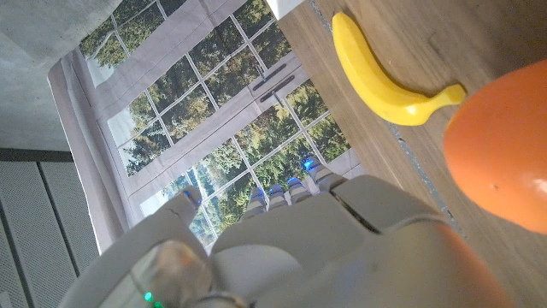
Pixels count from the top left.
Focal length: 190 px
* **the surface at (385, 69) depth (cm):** 23.4
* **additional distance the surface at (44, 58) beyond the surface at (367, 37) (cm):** 57.2
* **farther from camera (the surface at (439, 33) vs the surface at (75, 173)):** surface at (75, 173)
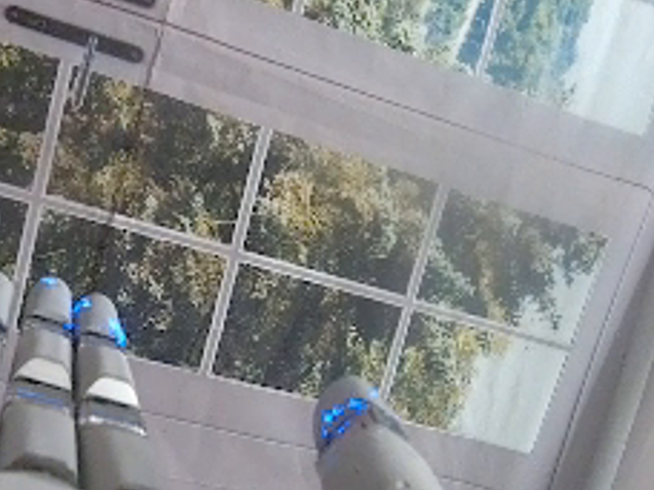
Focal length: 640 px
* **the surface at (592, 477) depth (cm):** 81.6
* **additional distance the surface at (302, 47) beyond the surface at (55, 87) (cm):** 9.7
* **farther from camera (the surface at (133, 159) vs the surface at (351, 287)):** surface at (351, 287)
